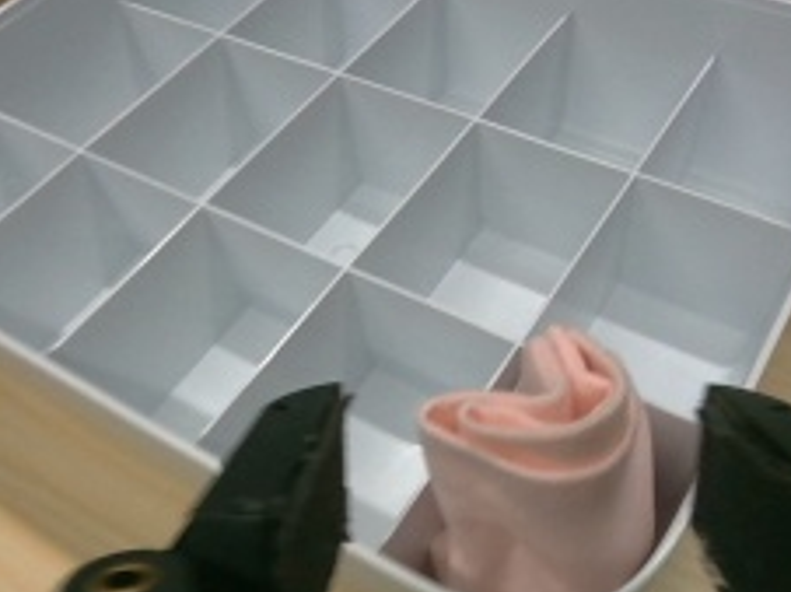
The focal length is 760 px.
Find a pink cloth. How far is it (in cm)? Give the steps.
Position in the image: (537, 457)
Opposite edges: (432, 478), (648, 460)
Span in pixels = √((648 - 432)² + (478 - 460)²) = 217 px
True span ≈ 4.8 cm
Depth = focal length × true span / span in pixels = 760 × 4.8 / 217 = 16.8 cm
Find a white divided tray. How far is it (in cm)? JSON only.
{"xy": [232, 187], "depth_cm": 27.1}
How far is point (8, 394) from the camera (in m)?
0.29
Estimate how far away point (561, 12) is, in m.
0.31
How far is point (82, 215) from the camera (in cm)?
29.1
